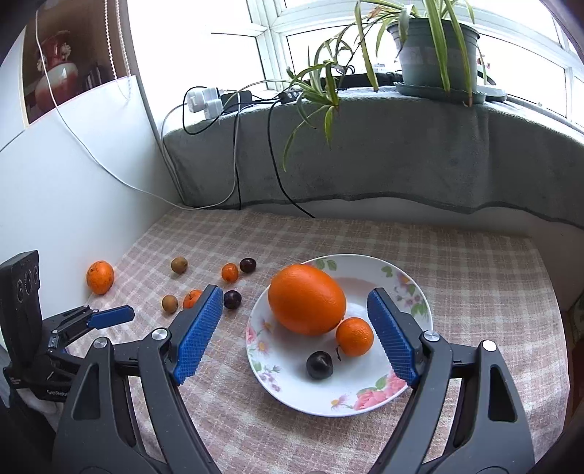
From where the picture was taken, the dark plum at (x=319, y=364) is about 6.6 inches away.
Relative to the camera, the small mandarin at (x=354, y=336) sits at a depth of 6.8 inches.
A string stretched from the grey-covered sill at (x=401, y=160) to the floral white plate at (x=408, y=287) would measure 7.1 inches.
The actual distance between the dark plum at (x=319, y=364) and the spot at pixel (x=197, y=410) is close to 5.5 inches.
The floral white plate at (x=408, y=287) lies at roughly 8.1 inches from the camera.
The distance separating the spot at pixel (x=330, y=328) and the small mandarin at (x=354, y=336) is roughly 1.0 inches.
